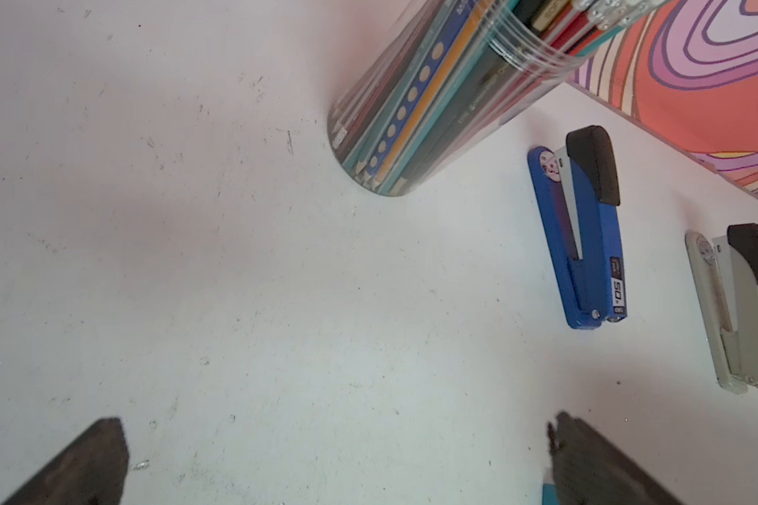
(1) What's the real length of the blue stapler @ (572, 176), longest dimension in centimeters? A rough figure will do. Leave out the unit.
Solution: 14
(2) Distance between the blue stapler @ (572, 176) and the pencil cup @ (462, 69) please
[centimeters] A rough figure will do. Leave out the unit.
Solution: 20
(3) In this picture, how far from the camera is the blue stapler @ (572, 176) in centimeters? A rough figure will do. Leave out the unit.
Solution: 36
